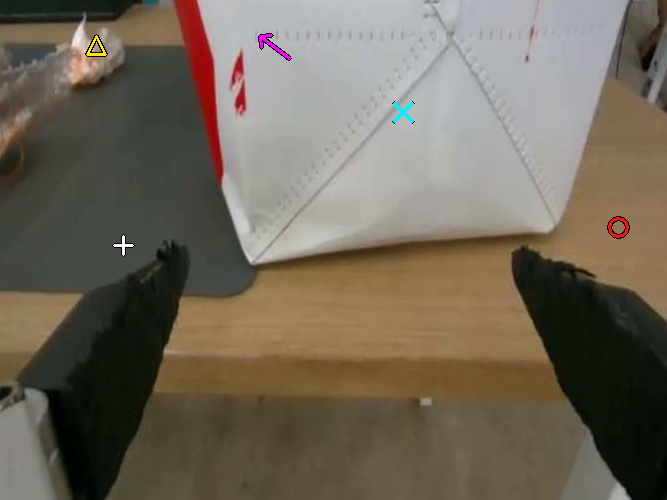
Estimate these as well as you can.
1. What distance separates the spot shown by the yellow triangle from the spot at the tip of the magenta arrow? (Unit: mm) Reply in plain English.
Straight-line distance, the spot shown by the yellow triangle to the spot at the tip of the magenta arrow: 354 mm.
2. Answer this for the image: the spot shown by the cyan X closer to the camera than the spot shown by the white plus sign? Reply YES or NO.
YES
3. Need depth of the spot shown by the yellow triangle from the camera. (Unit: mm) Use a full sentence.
In this image, the depth of the spot shown by the yellow triangle is roughly 441 mm.
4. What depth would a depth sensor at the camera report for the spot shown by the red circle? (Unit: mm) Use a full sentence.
The range from the camera to the spot shown by the red circle is 285 mm.
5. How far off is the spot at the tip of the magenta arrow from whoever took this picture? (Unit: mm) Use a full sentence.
The camera's distance to the spot at the tip of the magenta arrow comes out to 191 mm.
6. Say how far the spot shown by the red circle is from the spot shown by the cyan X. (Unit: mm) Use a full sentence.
Going straight from the spot shown by the red circle to the spot shown by the cyan X covers 187 mm.
